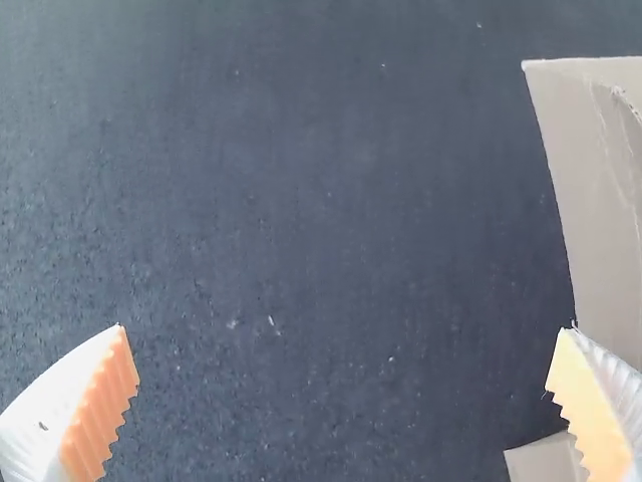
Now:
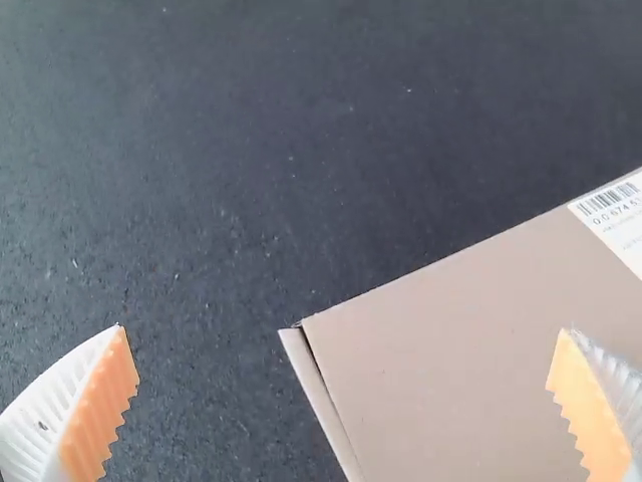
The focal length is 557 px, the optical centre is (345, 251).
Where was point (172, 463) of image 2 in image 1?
out of view
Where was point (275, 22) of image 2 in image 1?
[499, 121]
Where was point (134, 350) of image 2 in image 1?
[333, 425]
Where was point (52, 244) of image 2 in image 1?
[241, 291]
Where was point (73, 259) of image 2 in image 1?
[269, 316]
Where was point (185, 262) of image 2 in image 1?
[402, 346]
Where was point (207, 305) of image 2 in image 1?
[420, 393]
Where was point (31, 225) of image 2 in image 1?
[213, 262]
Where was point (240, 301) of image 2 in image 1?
[454, 395]
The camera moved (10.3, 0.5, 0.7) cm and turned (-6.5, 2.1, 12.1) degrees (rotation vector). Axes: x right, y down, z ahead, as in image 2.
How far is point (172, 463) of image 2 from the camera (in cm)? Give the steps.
In image 1: out of view, so can't triangulate
Depth by eye ≈ 23.6 cm
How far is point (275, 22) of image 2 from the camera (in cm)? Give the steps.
In image 1: (499, 121)
Lens distortion: too large to triangulate
Depth by eye ≈ 30.7 cm
